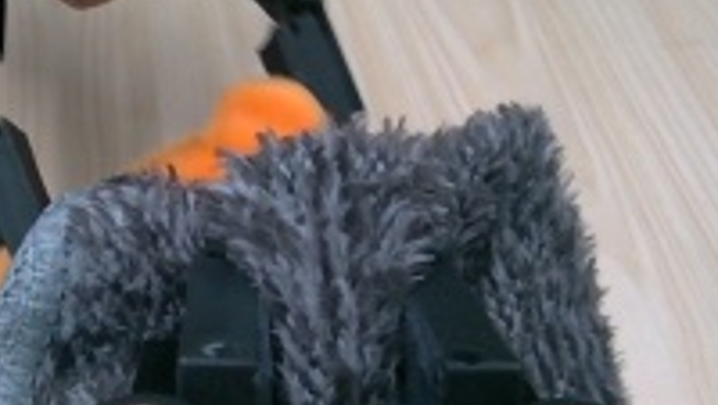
please estimate depth for the surface at <364, 249>
In centimeters, please. Just the number.
Answer: 8.6
Distance of the grey fuzzy sock located at <339, 256> from the lens, in centimeters? Just the number.
Answer: 8.5
What is the true 3D distance from the grey fuzzy sock located at <339, 256> to the surface at <314, 224>, in centimeters? Just the number.
Answer: 0.5
